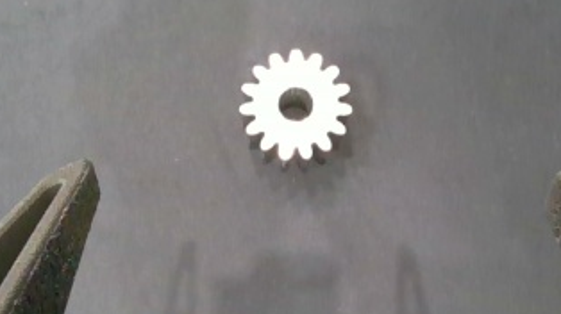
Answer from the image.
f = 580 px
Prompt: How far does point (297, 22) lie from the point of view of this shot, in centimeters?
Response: 30.1 centimeters

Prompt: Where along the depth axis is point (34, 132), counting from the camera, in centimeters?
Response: 28.9 centimeters

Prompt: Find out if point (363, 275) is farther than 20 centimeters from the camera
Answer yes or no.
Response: yes

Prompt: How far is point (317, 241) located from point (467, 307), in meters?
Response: 0.081 meters

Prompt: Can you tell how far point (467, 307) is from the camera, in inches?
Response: 11.1 inches

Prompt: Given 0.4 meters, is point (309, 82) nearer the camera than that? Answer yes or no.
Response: yes

